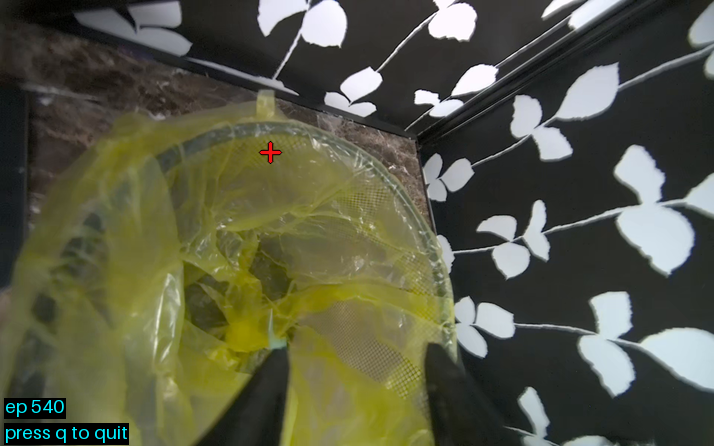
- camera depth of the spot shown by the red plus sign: 177 mm
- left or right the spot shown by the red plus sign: left
